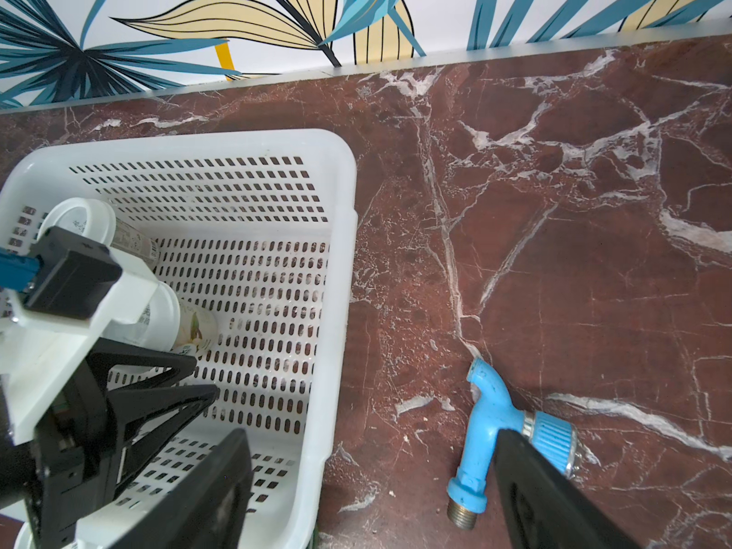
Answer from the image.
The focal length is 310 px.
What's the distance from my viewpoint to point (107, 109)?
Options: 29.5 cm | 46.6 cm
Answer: 46.6 cm
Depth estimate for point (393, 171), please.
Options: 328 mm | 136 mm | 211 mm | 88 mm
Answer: 328 mm
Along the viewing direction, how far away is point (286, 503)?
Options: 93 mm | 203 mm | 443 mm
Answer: 203 mm
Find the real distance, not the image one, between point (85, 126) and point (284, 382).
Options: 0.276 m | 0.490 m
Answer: 0.490 m
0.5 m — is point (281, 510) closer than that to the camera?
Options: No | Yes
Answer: Yes
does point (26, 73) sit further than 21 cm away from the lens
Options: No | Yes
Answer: Yes
